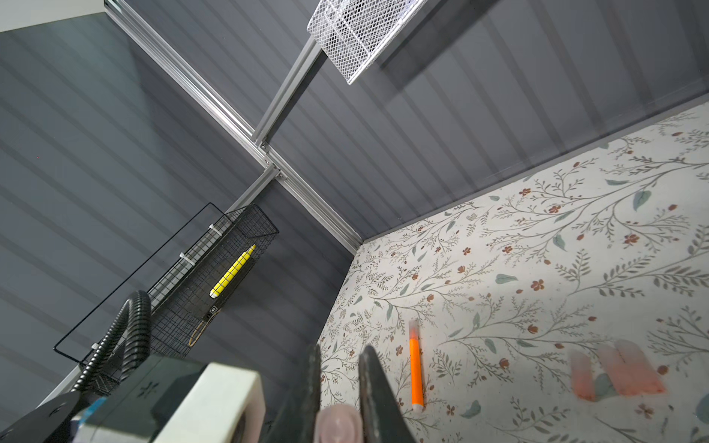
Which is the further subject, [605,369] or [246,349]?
[246,349]

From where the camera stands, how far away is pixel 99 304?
455 millimetres

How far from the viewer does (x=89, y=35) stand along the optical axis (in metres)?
0.578

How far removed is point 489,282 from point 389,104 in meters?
0.390

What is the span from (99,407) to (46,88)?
786 millimetres

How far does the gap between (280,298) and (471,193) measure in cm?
56.0

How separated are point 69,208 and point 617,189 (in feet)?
3.059

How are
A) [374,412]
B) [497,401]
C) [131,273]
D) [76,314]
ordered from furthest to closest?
[131,273], [76,314], [497,401], [374,412]

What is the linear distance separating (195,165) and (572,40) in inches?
31.71

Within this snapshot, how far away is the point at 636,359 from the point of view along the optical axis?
0.249 m

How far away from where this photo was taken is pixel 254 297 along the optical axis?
2.114ft

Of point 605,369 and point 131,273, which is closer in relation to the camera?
point 605,369

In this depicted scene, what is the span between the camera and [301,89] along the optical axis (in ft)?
2.011

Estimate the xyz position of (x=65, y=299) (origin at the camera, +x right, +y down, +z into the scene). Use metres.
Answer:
(-0.528, 0.133, 0.433)

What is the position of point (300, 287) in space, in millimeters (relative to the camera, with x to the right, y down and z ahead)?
(-163, 181, 738)

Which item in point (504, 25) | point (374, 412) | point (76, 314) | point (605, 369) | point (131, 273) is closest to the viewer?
point (374, 412)

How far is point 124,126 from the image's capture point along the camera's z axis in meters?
0.570

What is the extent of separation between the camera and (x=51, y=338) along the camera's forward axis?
0.410m

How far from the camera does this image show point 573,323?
0.986 feet

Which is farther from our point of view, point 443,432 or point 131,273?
point 131,273

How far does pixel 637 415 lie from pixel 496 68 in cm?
46.0

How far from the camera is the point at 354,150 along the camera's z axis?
67.4 cm

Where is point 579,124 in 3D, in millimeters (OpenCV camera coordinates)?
(394, -161, 463)
